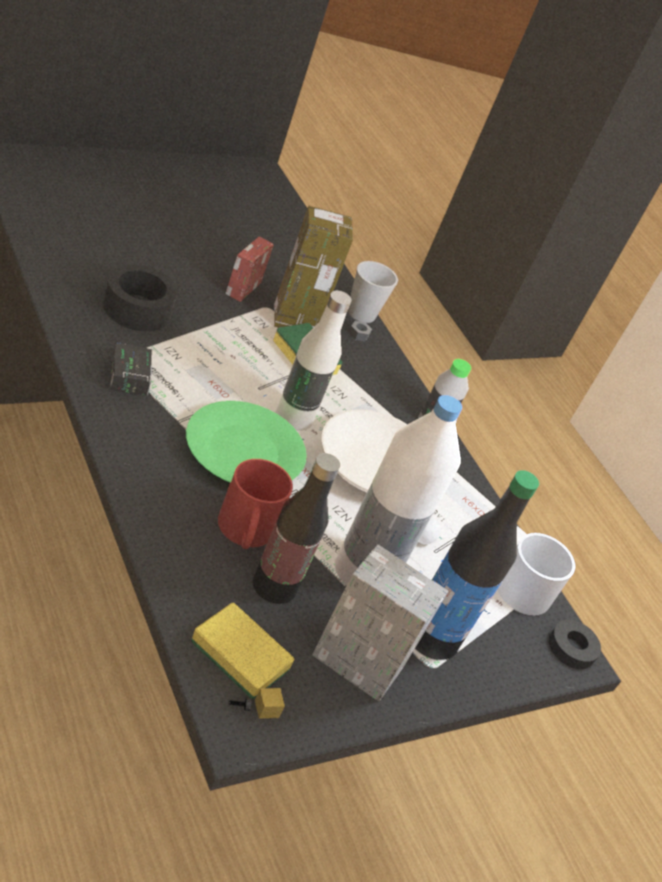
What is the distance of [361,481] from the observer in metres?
1.657

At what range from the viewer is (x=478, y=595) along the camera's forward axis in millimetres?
1372

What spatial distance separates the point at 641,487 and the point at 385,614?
1.737 m

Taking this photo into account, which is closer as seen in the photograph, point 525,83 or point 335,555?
point 335,555

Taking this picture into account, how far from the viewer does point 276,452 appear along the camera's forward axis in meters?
1.644

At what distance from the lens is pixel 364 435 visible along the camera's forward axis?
172.5 cm

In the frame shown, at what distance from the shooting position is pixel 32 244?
1.835 metres

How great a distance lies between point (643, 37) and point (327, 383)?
1.436 m

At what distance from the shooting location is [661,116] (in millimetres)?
2761

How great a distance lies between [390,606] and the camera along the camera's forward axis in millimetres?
1296

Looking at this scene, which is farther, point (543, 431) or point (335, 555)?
point (543, 431)

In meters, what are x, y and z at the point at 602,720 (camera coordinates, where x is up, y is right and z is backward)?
(-0.583, 0.565, -2.353)

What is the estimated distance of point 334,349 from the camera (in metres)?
1.611

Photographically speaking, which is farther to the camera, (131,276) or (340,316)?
(131,276)

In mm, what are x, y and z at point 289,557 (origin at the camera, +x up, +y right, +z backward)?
(-144, -51, -1387)

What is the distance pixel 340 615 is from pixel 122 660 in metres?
0.873

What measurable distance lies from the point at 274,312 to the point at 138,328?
0.254m
